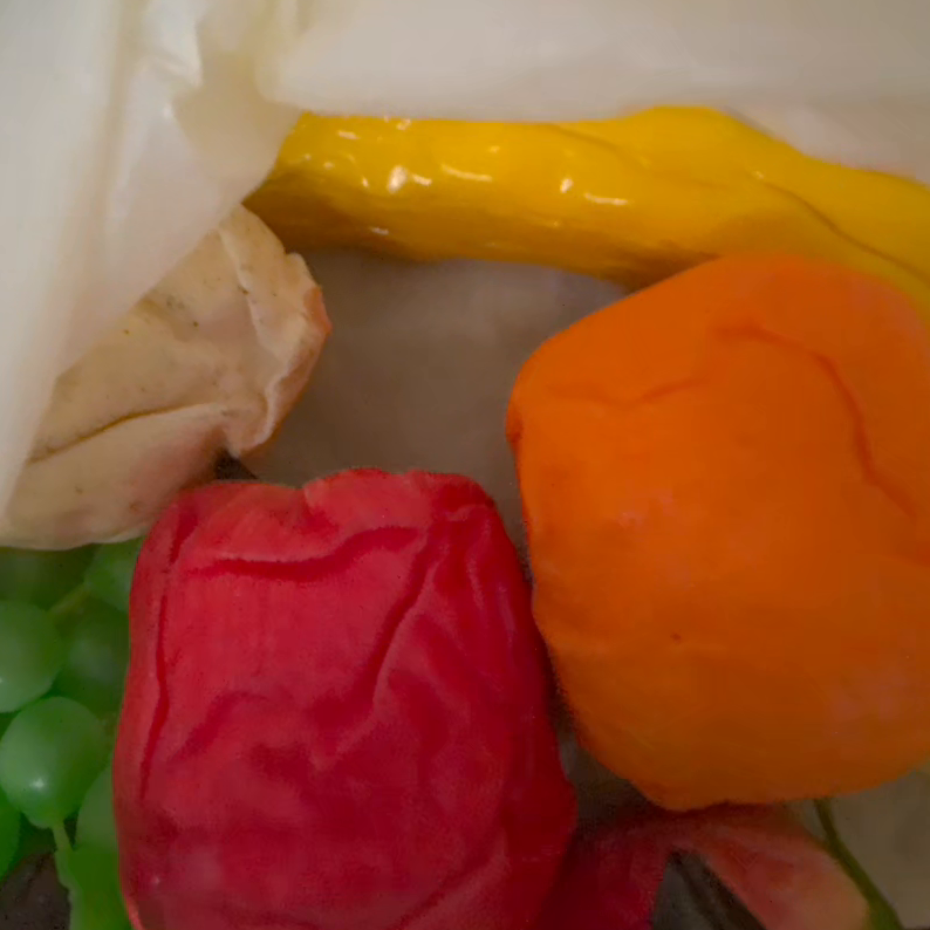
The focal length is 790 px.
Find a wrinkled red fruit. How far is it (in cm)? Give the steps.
Pixel: (348, 812)
Endpoints: (116, 755), (548, 716)
Apparent size = √((548 - 116)² + (755 - 716)²) = 434 px
Actual size ≈ 5.4 cm
Distance = focal length × actual size / apparent size = 790 × 5.4 / 434 = 9.8 cm
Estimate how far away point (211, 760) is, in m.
0.093
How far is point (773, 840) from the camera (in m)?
0.108
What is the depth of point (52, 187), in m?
0.067
